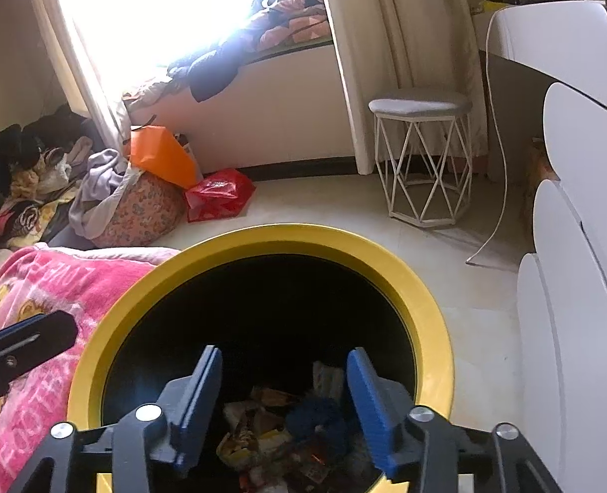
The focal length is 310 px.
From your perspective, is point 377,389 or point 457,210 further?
point 457,210

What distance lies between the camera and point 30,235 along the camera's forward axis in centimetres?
119.5

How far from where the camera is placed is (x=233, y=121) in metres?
1.45

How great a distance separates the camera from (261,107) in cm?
136.6

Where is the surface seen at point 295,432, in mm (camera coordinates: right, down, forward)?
(-6, 191, 273)

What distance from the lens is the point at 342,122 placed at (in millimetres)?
1301

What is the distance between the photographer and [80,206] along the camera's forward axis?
1285mm

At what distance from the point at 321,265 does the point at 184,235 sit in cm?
132.7

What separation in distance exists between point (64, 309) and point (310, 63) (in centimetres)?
126.0

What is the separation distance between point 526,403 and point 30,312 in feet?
3.16

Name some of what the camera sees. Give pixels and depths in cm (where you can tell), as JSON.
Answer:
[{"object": "pink bear blanket", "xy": [34, 301], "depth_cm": 35.1}, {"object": "wire stool", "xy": [427, 161]}]

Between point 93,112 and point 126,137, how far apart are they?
28.6 centimetres

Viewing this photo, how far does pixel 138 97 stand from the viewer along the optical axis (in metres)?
1.53

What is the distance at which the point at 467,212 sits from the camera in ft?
3.41

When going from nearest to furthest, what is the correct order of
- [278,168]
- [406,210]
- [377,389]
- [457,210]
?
[377,389] < [457,210] < [406,210] < [278,168]

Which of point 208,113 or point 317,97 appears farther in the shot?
point 208,113

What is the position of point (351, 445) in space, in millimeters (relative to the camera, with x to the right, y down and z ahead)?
(52, 201, 261)

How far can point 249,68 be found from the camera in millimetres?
1239
